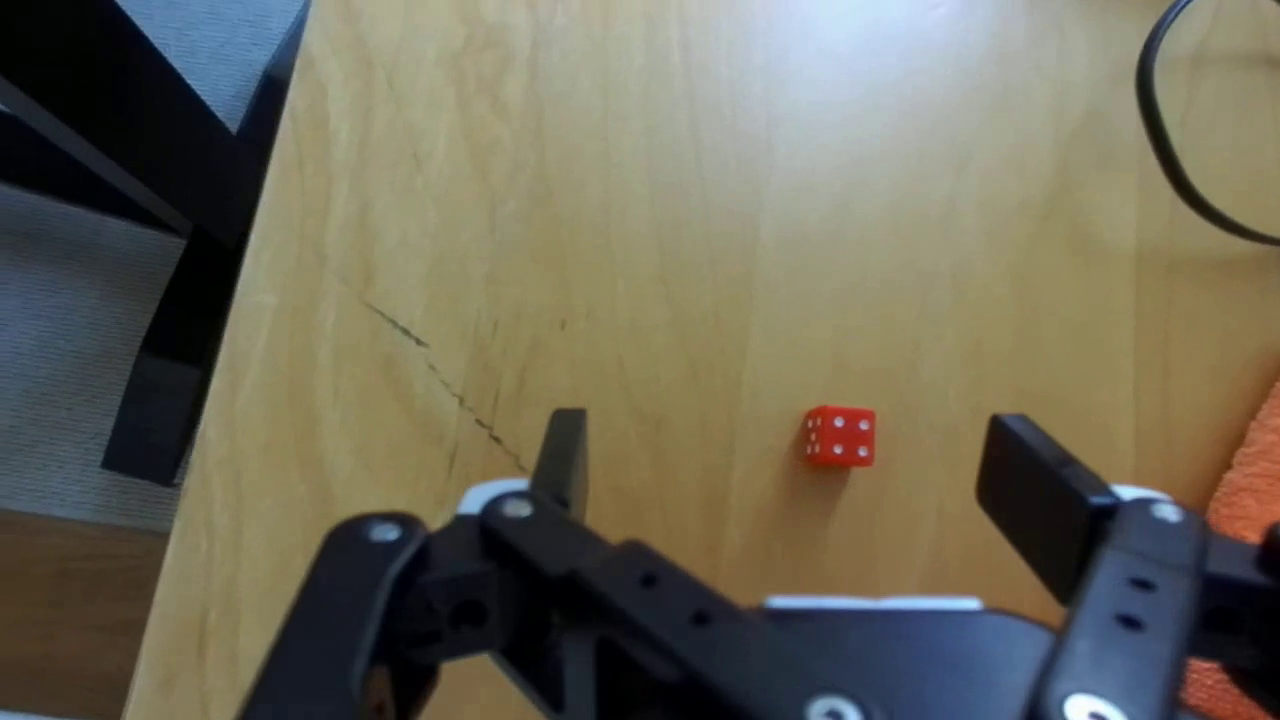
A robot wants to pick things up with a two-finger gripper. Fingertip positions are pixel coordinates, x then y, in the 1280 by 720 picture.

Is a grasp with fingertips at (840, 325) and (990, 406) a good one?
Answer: No

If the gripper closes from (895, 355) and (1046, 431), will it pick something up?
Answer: No

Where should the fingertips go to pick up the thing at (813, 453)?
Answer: [[770, 433], [893, 443]]

